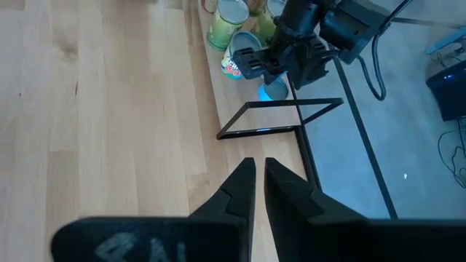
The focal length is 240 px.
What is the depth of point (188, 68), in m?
0.56
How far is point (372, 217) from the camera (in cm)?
159.2
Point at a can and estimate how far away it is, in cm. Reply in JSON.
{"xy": [231, 12], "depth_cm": 47.7}
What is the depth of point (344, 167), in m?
1.65
